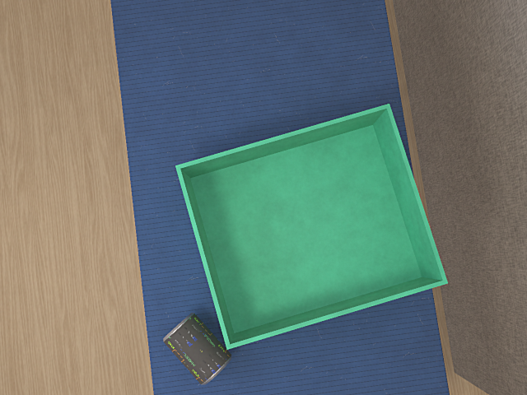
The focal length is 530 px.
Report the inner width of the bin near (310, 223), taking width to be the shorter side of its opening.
About 305 mm
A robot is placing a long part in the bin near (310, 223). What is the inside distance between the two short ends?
About 368 mm
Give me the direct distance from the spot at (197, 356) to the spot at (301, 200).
About 344 mm
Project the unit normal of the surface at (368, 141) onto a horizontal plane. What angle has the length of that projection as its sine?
About 0 deg
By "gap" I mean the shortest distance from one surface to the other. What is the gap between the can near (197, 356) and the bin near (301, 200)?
About 16 mm
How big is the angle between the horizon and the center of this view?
About 84 deg
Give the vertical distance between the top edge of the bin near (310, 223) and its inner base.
About 120 mm
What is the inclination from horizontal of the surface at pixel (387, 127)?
About 90 deg
